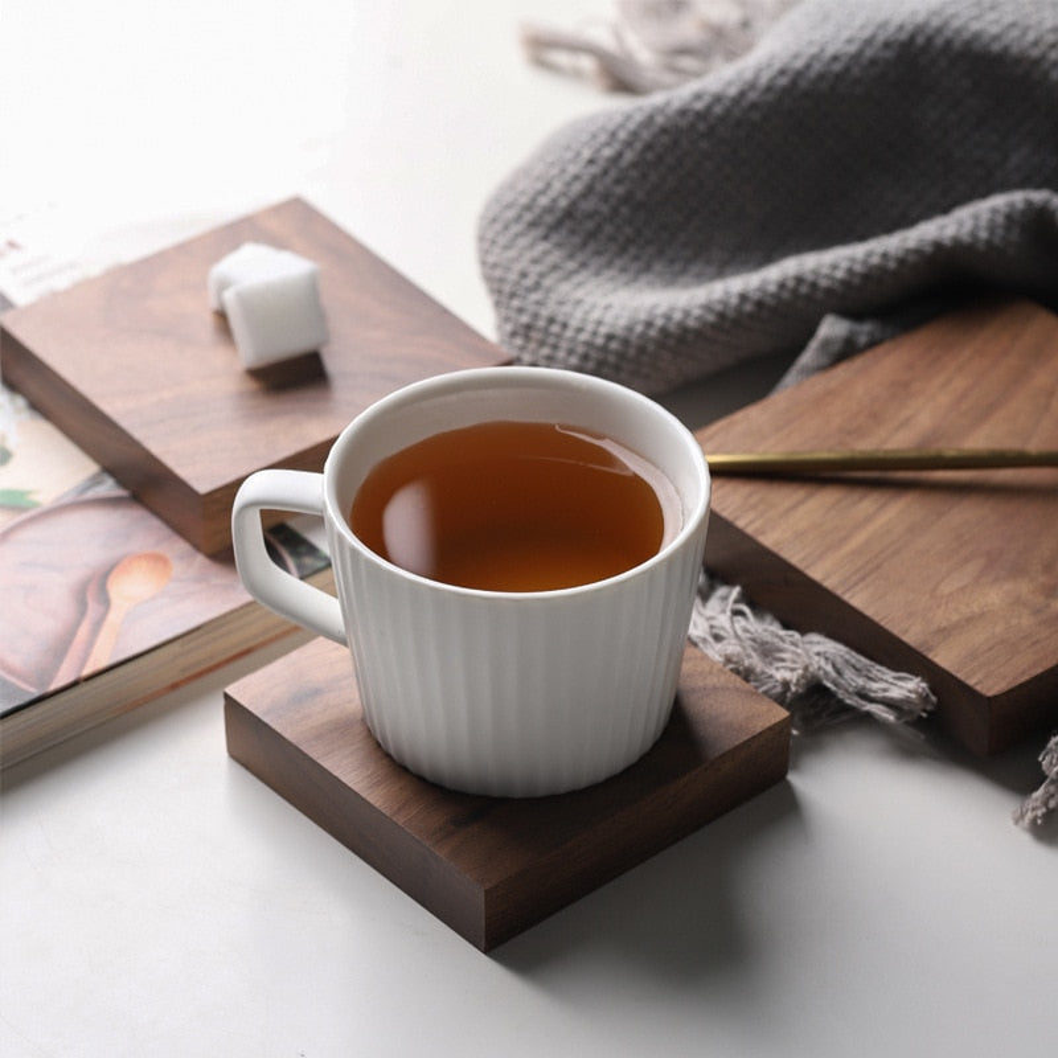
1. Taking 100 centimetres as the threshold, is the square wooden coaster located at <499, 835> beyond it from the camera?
Nope
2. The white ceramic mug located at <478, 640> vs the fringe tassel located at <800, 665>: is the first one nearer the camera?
Yep
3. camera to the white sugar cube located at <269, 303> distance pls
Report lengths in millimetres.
I'd say 730 millimetres.
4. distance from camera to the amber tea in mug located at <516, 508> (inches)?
That's 24.4 inches.
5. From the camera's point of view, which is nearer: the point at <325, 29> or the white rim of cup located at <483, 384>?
That would be the white rim of cup located at <483, 384>.
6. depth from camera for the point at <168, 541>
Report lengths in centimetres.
70.7 centimetres or so.
